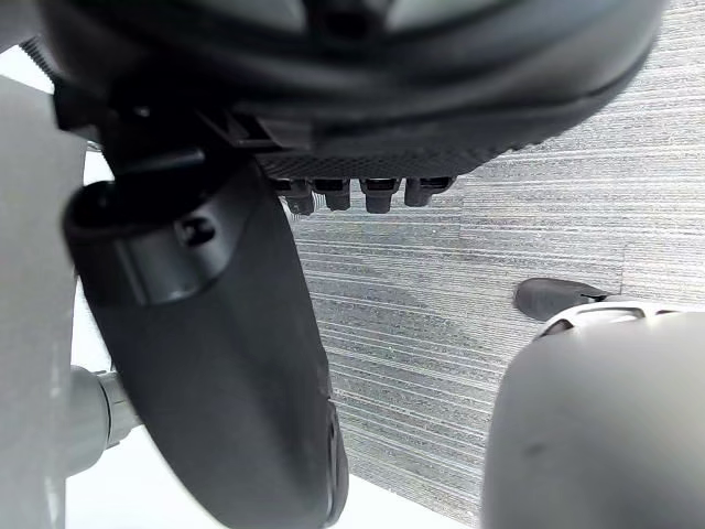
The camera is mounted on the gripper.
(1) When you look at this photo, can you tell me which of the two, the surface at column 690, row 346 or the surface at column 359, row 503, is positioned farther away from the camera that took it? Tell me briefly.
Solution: The farther one is the surface at column 359, row 503.
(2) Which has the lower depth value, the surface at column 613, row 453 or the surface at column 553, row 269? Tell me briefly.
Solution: Should be the surface at column 613, row 453.
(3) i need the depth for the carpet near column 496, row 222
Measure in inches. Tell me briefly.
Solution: I'd say 23.0 in.
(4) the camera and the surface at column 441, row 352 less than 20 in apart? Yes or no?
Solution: no
